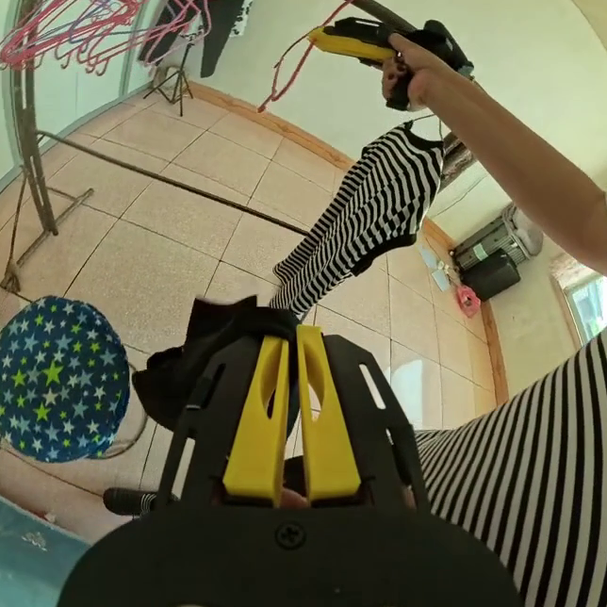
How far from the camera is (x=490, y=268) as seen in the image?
3436 mm

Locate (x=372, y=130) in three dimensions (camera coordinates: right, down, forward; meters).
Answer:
(0.798, -1.996, 2.661)

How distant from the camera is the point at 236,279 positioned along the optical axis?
1663mm

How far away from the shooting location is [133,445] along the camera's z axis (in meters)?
0.93

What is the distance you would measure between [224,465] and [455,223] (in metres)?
4.52

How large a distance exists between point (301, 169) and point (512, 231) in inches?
120.78

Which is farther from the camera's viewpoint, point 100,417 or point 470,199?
point 470,199

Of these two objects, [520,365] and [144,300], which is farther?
[520,365]

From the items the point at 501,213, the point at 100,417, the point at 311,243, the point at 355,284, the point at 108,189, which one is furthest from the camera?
the point at 501,213

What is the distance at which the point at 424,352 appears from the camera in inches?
95.25

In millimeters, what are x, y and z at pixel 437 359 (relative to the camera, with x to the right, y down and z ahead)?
(1397, 548, 2500)

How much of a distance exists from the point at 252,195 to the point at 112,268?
127.3cm

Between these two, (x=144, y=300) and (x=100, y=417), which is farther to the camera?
(x=144, y=300)

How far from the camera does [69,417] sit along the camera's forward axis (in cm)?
43.1

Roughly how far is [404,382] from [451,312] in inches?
63.19

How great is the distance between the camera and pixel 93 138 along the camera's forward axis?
1.53m

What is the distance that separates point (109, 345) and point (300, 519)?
71.3 centimetres

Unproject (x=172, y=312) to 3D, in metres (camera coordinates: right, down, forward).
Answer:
(-0.713, 0.036, 1.331)

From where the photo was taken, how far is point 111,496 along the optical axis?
2.384 ft

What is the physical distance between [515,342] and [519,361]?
12.09 inches

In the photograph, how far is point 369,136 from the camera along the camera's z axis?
8.917 feet

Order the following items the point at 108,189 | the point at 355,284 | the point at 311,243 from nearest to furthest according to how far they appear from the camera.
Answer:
the point at 311,243
the point at 108,189
the point at 355,284

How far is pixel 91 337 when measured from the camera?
0.54m
